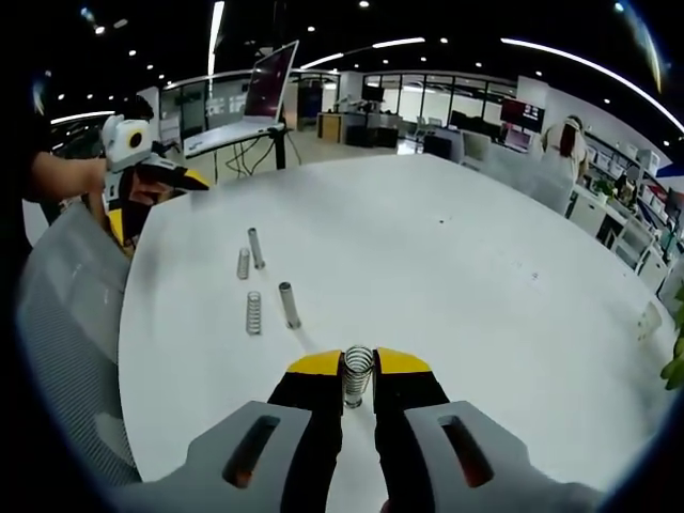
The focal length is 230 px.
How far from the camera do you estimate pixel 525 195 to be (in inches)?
28.19

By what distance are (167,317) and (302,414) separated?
0.861 feet

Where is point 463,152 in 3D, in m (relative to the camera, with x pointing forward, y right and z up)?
(2.260, 1.335, 1.199)

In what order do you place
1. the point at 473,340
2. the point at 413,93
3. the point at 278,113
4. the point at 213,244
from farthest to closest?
1. the point at 413,93
2. the point at 278,113
3. the point at 213,244
4. the point at 473,340

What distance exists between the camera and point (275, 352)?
0.196 metres

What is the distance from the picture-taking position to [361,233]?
37.7 centimetres

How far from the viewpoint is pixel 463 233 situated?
401mm

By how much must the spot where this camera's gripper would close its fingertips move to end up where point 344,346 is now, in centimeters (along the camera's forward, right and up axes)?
(8.3, -1.0, -2.9)

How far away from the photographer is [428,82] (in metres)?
4.369

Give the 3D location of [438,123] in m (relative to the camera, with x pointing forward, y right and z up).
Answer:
(4.706, 2.207, 3.260)

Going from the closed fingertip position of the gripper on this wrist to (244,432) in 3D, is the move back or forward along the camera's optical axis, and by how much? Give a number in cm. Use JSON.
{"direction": "back", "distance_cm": 8.3}

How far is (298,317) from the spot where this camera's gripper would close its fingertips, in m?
0.112

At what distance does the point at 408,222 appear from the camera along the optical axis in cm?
41.8

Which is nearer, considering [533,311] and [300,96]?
[533,311]

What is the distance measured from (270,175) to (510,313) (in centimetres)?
67.0

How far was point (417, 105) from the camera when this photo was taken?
4.824m

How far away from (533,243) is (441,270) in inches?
12.28

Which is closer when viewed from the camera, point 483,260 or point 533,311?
point 533,311

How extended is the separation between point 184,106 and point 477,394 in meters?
6.377

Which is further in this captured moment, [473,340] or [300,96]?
[300,96]

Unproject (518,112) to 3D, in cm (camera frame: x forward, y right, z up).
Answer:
(191.2, 220.9, 184.9)

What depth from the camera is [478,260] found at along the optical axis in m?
0.334

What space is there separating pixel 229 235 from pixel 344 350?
11.19 inches

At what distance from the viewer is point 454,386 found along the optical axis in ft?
0.559

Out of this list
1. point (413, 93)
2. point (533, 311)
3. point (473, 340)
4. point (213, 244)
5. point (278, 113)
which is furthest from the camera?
point (413, 93)

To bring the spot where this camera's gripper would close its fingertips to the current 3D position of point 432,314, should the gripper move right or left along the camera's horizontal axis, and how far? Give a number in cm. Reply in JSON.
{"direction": "right", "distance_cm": 9.0}

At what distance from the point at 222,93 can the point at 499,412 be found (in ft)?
20.504
